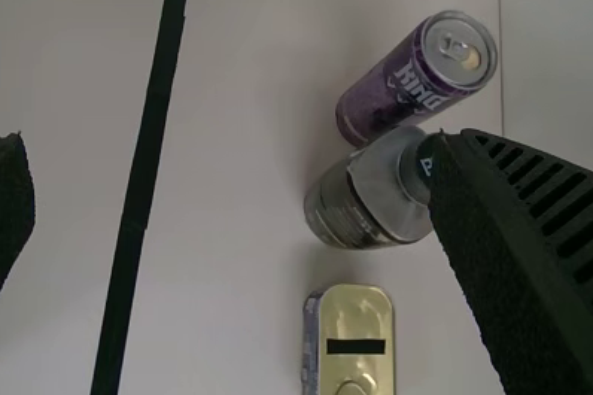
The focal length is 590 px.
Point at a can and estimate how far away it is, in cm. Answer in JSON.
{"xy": [446, 58], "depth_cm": 36.3}
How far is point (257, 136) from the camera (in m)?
0.478
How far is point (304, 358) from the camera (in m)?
0.424
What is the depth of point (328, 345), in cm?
39.7
